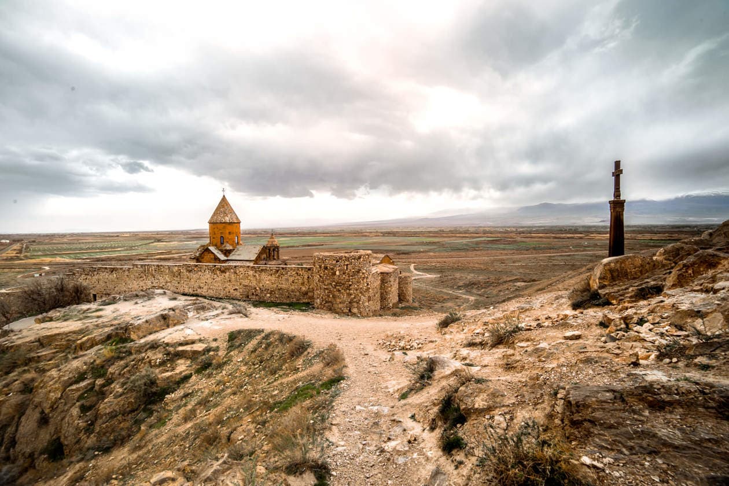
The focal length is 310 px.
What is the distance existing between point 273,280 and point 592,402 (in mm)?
14801

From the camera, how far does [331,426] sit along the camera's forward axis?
17.1 feet

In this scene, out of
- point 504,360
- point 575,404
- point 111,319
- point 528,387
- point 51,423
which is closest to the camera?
point 575,404

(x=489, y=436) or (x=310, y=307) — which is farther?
(x=310, y=307)

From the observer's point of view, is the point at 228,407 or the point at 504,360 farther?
the point at 228,407

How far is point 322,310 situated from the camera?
554 inches

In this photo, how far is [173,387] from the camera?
28.4ft

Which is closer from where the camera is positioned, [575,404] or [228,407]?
[575,404]

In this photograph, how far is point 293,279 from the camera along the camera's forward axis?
16.0 metres

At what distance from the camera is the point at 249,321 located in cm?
1165

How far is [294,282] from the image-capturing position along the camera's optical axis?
52.4 ft

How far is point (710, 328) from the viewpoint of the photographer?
4137mm

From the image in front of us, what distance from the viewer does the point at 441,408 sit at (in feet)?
15.6

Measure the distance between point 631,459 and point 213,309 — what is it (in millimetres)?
14156

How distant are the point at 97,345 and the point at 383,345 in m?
10.2

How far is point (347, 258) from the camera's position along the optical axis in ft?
44.3

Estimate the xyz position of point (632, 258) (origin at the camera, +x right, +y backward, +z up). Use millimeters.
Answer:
(6743, -7770, -386)

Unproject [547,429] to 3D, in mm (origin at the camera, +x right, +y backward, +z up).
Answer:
(2060, -3477, -2099)

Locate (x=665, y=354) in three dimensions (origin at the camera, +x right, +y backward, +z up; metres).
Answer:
(3.89, -4.00, -1.44)

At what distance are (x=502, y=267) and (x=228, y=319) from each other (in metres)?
28.4

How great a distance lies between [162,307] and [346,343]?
30.5ft

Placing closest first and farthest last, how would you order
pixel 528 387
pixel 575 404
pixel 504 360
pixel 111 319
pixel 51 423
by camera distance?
pixel 575 404 → pixel 528 387 → pixel 504 360 → pixel 51 423 → pixel 111 319

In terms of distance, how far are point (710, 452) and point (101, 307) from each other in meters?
19.1
